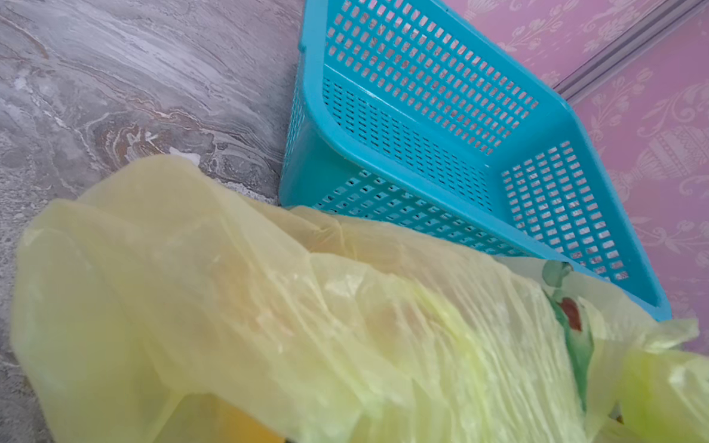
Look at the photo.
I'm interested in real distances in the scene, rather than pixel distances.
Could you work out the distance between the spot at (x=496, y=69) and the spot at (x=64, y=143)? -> It's about 412 mm.
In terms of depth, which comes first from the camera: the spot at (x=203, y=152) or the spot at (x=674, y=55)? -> It's the spot at (x=203, y=152).
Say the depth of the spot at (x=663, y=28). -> Approximately 758 mm.
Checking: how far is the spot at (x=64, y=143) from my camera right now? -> The camera is 219 mm from the spot at (x=64, y=143).
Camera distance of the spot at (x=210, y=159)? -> Depth: 278 mm.
